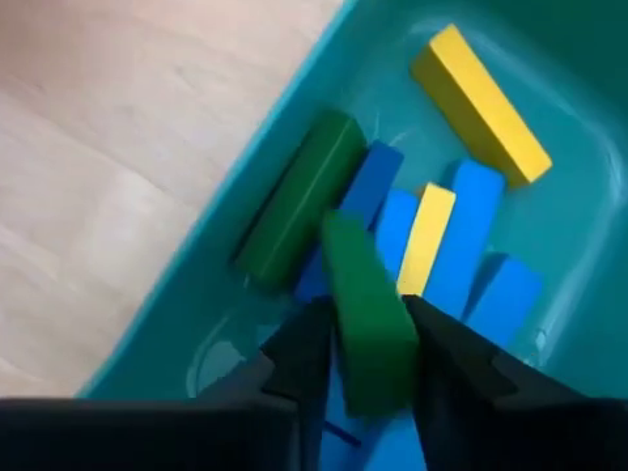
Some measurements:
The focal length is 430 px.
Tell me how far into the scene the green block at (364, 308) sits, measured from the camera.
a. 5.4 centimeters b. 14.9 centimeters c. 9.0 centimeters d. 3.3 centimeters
c. 9.0 centimeters
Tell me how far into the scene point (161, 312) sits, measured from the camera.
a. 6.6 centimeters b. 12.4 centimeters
b. 12.4 centimeters
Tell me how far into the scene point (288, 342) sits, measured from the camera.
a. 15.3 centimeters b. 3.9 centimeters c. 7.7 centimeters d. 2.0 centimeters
c. 7.7 centimeters
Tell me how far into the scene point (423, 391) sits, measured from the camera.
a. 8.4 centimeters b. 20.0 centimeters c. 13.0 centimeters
a. 8.4 centimeters
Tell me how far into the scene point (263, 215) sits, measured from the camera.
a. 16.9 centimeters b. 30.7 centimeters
a. 16.9 centimeters
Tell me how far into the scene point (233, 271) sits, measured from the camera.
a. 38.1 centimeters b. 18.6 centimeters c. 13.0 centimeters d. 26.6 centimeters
b. 18.6 centimeters
